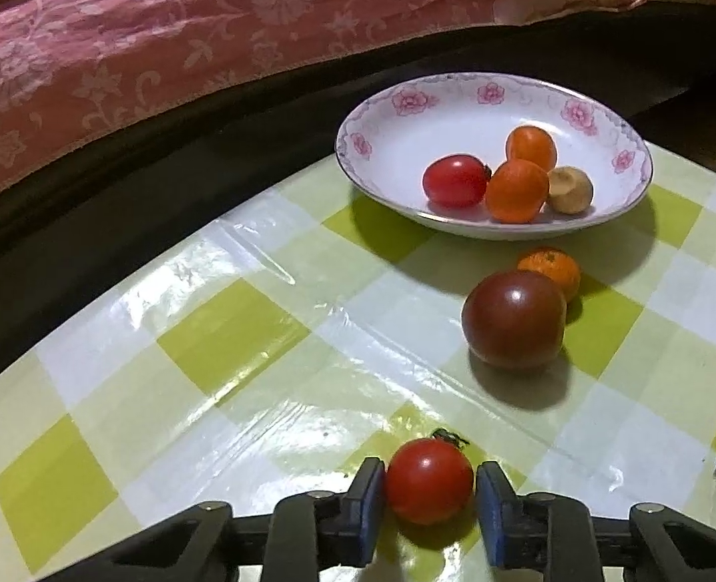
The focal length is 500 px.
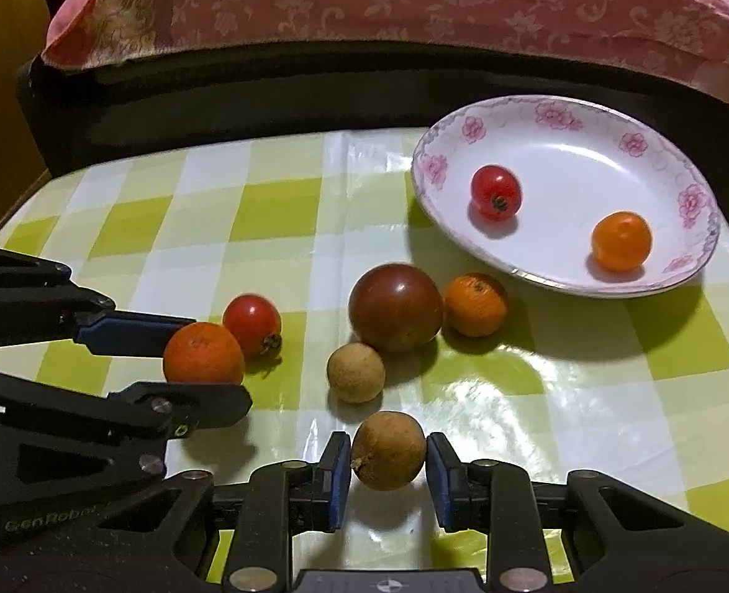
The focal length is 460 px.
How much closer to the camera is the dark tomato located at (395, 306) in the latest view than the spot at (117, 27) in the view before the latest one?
2.9cm
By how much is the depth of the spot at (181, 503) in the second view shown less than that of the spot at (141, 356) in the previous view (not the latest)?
14.7cm
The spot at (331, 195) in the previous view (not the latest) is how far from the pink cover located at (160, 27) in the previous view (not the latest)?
Roughly 14.7cm
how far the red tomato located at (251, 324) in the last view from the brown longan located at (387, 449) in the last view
Roughly 10.3cm
